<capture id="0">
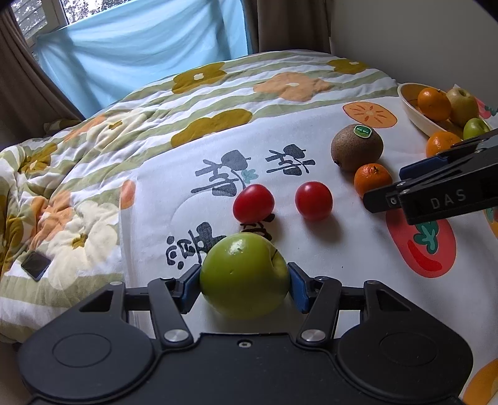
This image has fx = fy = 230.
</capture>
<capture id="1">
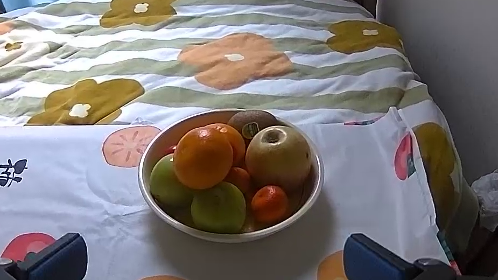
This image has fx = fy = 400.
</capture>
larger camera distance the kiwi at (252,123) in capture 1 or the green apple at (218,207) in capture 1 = the kiwi
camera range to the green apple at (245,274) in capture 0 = 114 mm
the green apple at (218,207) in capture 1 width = 53 mm
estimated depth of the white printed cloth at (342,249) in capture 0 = 170 mm
